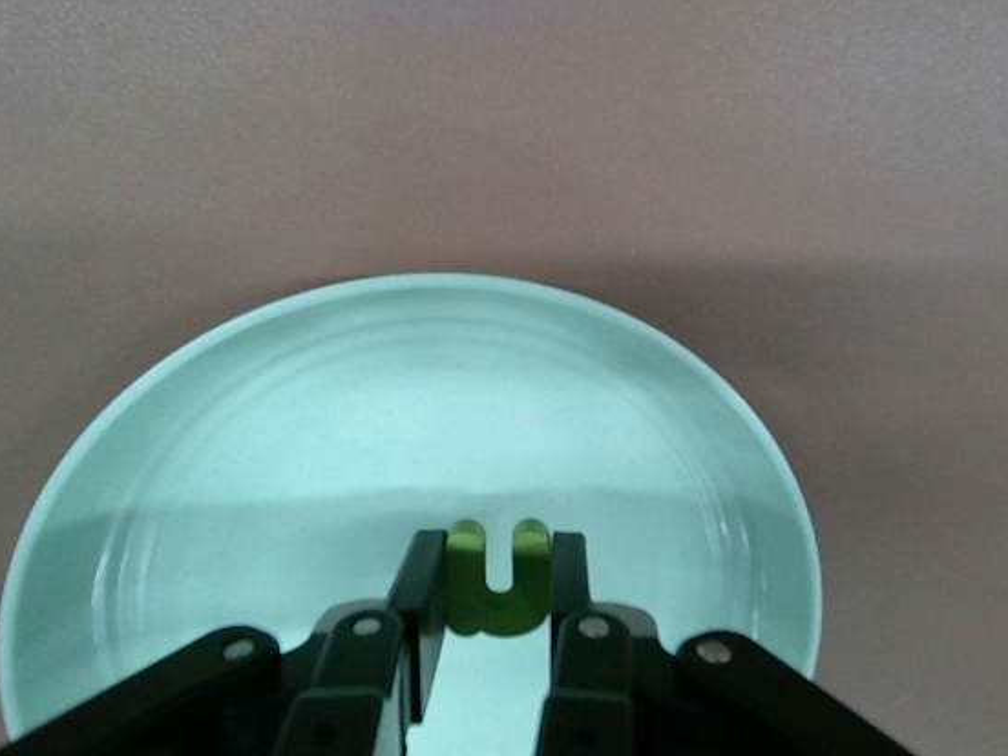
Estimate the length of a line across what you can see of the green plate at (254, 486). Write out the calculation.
Real span: about 17.0 cm
Edges: (29, 519), (784, 460)
Apparent span = sqrt((784 - 29)^2 + (519 - 460)^2) = 757 px
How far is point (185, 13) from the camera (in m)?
0.159
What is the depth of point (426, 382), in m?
0.179
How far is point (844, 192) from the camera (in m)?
0.186
